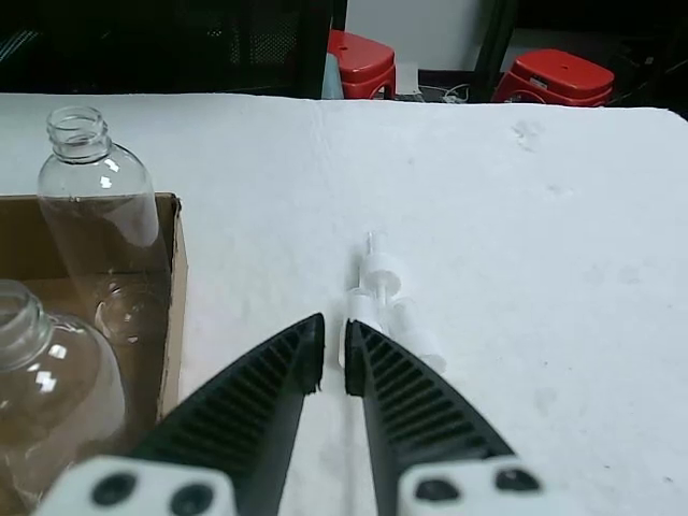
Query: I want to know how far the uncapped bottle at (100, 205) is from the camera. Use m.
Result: About 0.191 metres.
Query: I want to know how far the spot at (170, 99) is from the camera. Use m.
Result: About 0.436 metres.
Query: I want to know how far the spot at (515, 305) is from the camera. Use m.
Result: About 0.297 metres.
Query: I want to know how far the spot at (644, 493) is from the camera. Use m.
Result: About 0.220 metres.
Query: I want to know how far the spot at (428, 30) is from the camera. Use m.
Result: About 2.169 metres.
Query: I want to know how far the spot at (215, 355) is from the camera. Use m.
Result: About 0.248 metres.
